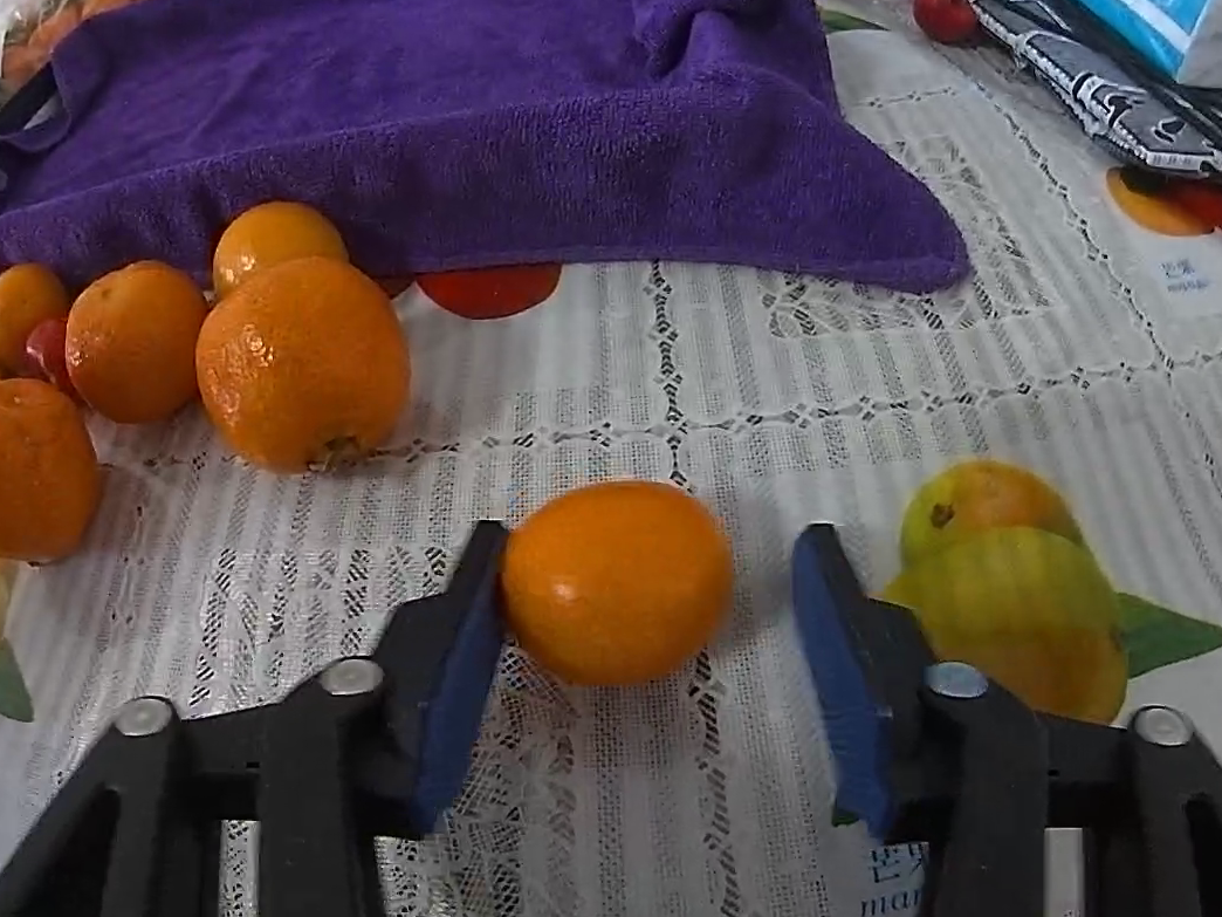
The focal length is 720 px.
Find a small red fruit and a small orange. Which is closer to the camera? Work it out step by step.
Small red fruit: at (942, 12), depth ~ 24.9 cm
Small orange: at (617, 573), depth ~ 9.9 cm
Compare the depths: 9.9 < 24.9
Answer: small orange
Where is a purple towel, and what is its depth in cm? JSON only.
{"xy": [350, 66], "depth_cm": 24.9}
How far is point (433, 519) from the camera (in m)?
0.132
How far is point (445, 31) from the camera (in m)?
0.263
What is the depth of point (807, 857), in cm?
8.7
